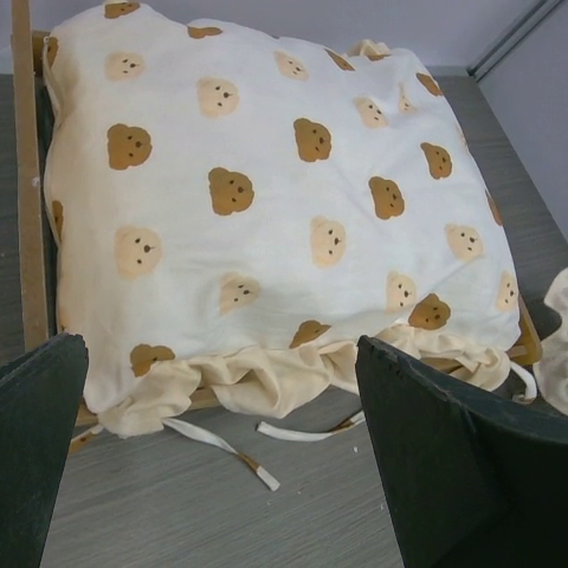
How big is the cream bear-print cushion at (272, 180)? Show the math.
Physical size: about 33.0 cm
Endpoints: (253, 31), (301, 404)
Apparent size = sqrt((301 - 253)^2 + (404 - 31)^2) = 376 px
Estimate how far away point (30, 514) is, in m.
0.11
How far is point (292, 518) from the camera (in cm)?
44.6
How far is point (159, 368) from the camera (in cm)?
33.8
